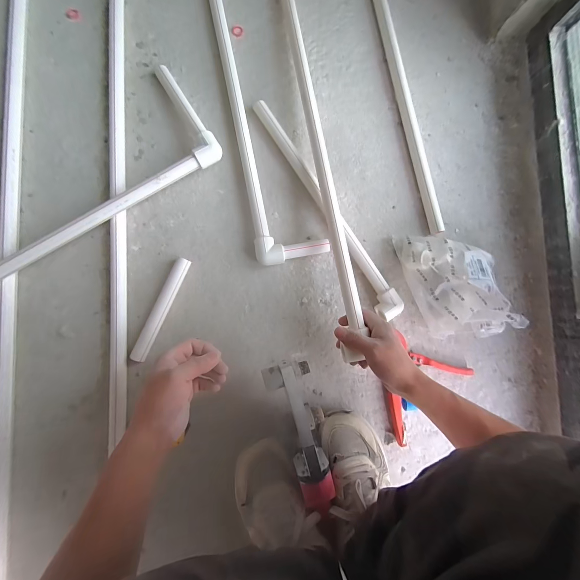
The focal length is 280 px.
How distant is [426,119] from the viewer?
60.4cm

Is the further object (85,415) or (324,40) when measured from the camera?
(324,40)

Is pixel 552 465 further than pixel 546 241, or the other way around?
pixel 546 241

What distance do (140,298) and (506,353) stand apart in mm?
722

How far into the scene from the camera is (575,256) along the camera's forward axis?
508 mm

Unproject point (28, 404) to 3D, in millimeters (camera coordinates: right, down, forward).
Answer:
(-467, 205, 507)

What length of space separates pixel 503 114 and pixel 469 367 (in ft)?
1.79

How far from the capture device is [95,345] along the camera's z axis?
0.52m

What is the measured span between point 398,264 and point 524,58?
525mm

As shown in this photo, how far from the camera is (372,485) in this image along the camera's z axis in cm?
45.5

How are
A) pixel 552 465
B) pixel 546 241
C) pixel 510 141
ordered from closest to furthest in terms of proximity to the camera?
1. pixel 552 465
2. pixel 546 241
3. pixel 510 141

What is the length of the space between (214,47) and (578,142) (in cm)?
71.4

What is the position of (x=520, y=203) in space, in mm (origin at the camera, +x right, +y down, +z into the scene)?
(483, -180, 593)

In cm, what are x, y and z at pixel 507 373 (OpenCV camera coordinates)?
(43.4, 16.7, 56.5)

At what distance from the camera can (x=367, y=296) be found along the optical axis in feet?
1.82

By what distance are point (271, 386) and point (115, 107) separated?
1.908 ft

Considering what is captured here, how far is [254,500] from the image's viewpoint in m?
0.46

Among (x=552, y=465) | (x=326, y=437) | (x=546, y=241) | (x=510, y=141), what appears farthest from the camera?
(x=510, y=141)

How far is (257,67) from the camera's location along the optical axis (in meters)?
0.57

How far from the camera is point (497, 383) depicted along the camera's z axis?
1.847ft

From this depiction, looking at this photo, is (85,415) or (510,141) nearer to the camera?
(85,415)

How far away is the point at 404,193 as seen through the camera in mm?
579

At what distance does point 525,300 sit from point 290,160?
1.812ft
